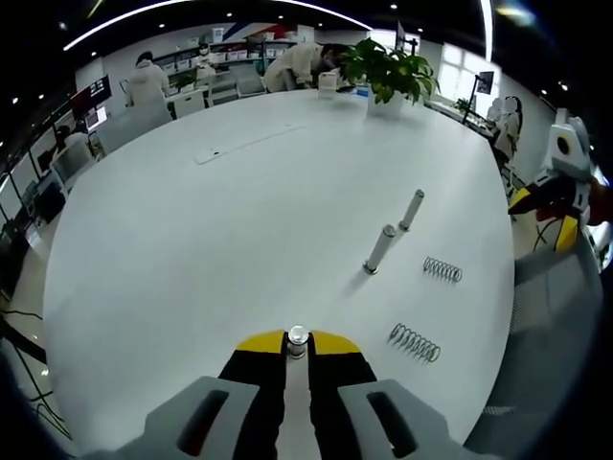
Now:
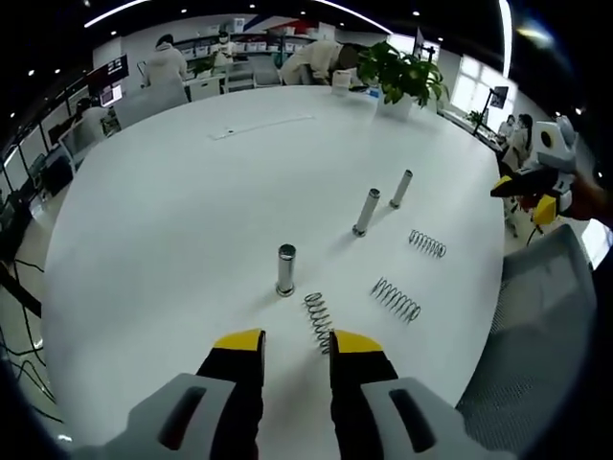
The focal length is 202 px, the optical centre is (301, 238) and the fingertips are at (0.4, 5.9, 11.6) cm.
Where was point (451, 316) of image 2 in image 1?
[469, 347]
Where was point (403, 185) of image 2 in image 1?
[414, 206]
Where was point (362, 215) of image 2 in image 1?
[374, 253]
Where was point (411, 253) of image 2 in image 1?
[426, 284]
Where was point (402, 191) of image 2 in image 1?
[413, 212]
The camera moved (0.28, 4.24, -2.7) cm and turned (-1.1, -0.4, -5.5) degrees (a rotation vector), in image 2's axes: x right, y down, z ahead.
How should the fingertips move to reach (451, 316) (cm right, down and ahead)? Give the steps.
Match in image 1: (469, 347)
Lens distortion: too large to triangulate
Estimated depth ≈ 16.2 cm
Right of the camera ≈ 16.2 cm
Down from the camera ≈ 8.4 cm
Offset = (right, down, depth) − fingertips = (16.2, 8.4, 16.2) − (0.4, 5.9, 11.6) = (15.8, 2.5, 4.6) cm
Between the fingers? no
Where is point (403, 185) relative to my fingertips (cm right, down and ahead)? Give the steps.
Match in image 1: (414, 206)
Lens distortion: too large to triangulate
Estimated depth ≈ 23.4 cm
Right of the camera ≈ 13.4 cm
Down from the camera ≈ -7.0 cm
Offset = (right, down, depth) − fingertips = (13.4, -7.0, 23.4) − (0.4, 5.9, 11.6) = (13.0, -12.9, 11.8) cm
Between the fingers? no
